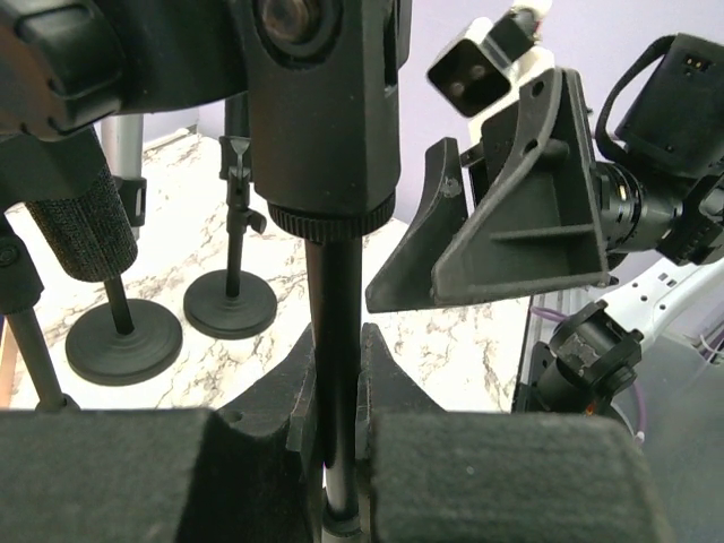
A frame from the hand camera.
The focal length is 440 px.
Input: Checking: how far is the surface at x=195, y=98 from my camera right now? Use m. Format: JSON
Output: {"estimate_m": 0.062}
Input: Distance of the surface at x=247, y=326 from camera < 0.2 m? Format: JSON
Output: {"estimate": false}
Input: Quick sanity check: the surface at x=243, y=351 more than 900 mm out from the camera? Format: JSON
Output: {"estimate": false}
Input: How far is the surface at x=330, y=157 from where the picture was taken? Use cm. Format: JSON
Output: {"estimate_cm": 6.4}
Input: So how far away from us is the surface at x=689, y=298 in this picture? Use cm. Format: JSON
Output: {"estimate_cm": 44.4}
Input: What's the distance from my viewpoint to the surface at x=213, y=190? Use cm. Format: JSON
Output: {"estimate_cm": 74.6}
